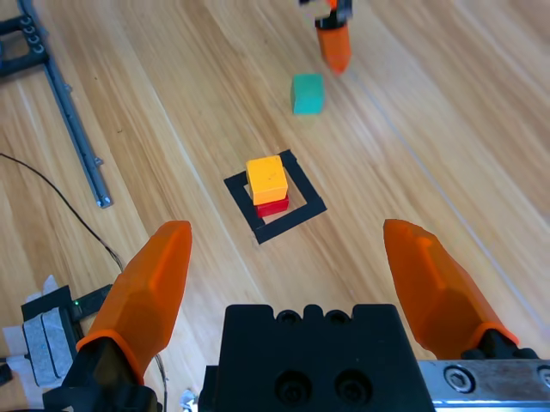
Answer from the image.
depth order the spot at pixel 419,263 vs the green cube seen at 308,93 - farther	the green cube seen at 308,93
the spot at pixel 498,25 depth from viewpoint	57cm
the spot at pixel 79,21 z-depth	53cm
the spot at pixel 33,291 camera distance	40cm
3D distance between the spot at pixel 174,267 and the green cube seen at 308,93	40cm
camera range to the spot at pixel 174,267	11cm
